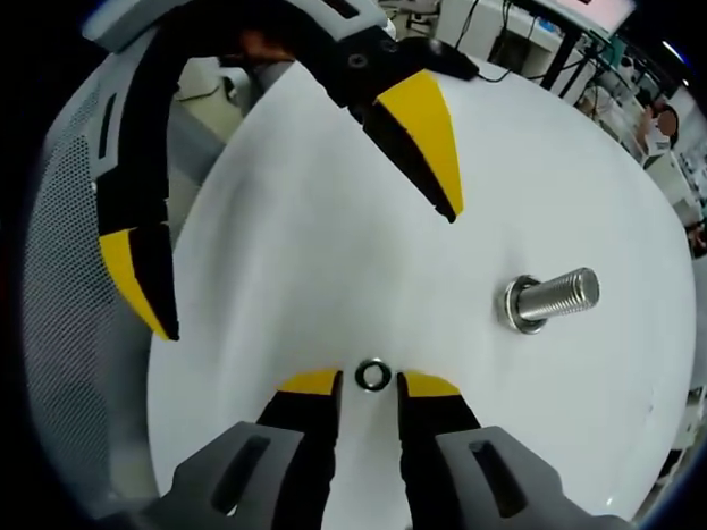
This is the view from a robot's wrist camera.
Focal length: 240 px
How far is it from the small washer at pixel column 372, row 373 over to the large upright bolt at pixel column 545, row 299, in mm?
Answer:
98mm
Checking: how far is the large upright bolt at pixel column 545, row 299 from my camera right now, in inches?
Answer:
3.5in
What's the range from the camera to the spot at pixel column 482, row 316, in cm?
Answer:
12.7cm
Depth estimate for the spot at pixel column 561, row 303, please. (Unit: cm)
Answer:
7.8cm
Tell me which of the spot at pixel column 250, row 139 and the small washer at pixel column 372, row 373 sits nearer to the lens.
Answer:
the small washer at pixel column 372, row 373
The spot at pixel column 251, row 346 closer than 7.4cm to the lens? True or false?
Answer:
false
